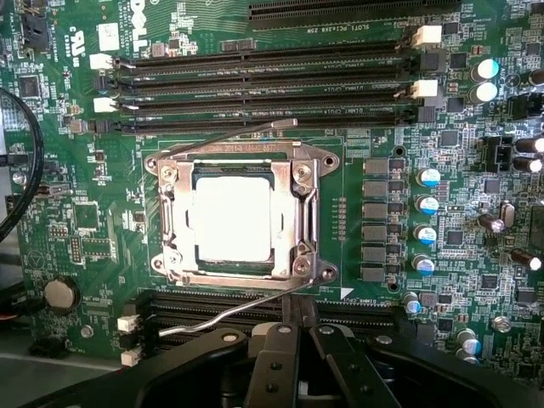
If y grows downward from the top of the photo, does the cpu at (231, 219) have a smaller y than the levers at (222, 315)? Yes
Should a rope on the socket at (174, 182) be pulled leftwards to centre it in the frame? No
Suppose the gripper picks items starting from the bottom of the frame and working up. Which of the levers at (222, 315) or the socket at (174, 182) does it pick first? The levers
